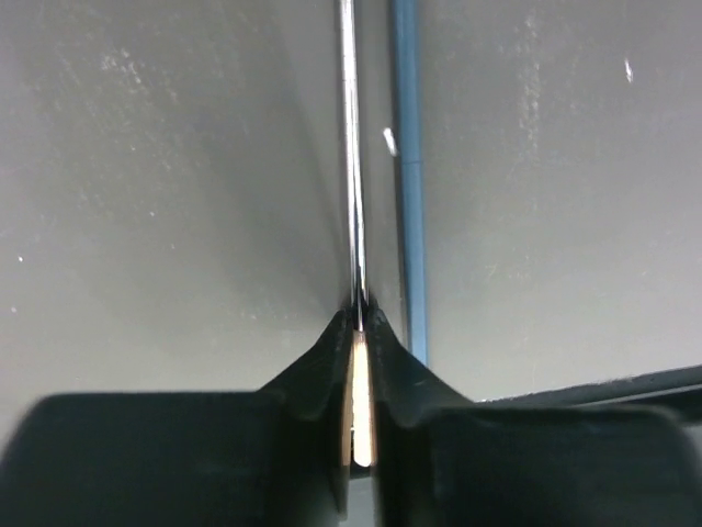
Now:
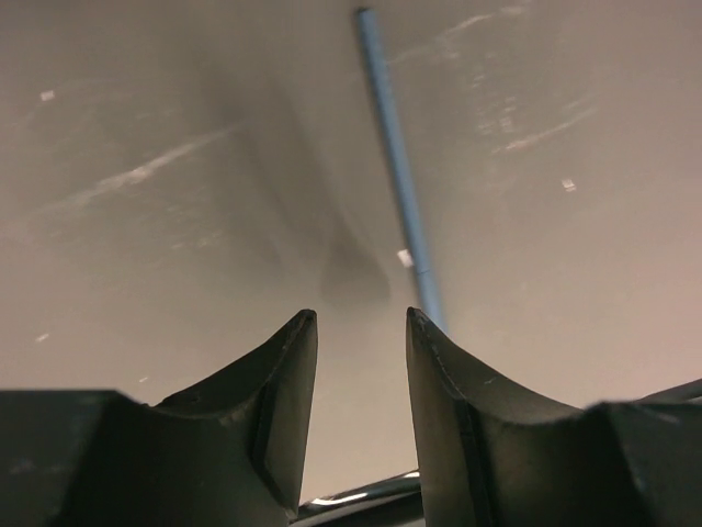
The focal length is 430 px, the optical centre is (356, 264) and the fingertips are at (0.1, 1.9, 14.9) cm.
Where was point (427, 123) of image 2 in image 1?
out of view
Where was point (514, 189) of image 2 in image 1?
[556, 60]
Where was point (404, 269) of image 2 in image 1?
[389, 156]
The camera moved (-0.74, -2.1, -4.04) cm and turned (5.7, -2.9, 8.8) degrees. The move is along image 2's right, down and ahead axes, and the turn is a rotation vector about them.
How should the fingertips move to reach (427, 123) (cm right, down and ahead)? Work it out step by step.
Match in image 1: out of view, so can't triangulate
Estimated depth ≈ 13.5 cm
Right of the camera = (x − centre x) × depth ÷ focal length = (427 − 356) × 13.5 ÷ 430 = 2.2 cm
Down from the camera = (y − centre y) × depth ÷ focal length = (123 − 264) × 13.5 ÷ 430 = -4.4 cm
From the fingertips = (right, down, depth) − fingertips = (2.2, -4.4, 13.5) − (0.1, 1.9, 14.9) = (2.1, -6.3, -1.4) cm
Between the fingers? no
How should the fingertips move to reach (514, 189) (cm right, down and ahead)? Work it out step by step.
Match in image 1: (556, 60)
Lens distortion: small
With the camera's turn undone = (556, 60) rotated by (-5.7, 2.9, -8.8) degrees = (543, 77)
Shift in y = 77 − 189 = -112 px
Pixels from centre = 77 − 264 = -187 px
Depth = (focal length × move down − pixels from centre × move ahead) ÷ shift = (430 × (-2.1) − (-187) × (-4.04)) ÷ (-112) = (-903 − 755.48) ÷ (-112) = -1658.48 ÷ (-112) = 14.8 cm
Right of the camera = (x − centre x) × depth ÷ focal length = (514 − 356) × 14.8 ÷ 430 = 5.4 cm
Down from the camera = (y − centre y) × depth ÷ focal length = (189 − 264) × 14.8 ÷ 430 = -2.6 cm
From the fingertips = (right, down, depth) − fingertips = (5.4, -2.6, 14.8) − (0.1, 1.9, 14.9) = (5.3, -4.5, -0.1) cm
Between the fingers? no
